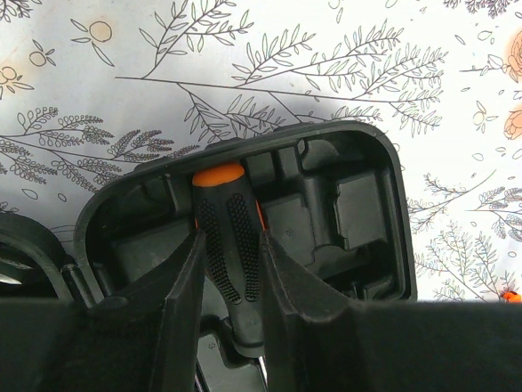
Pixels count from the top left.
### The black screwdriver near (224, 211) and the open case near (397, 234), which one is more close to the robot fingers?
black screwdriver

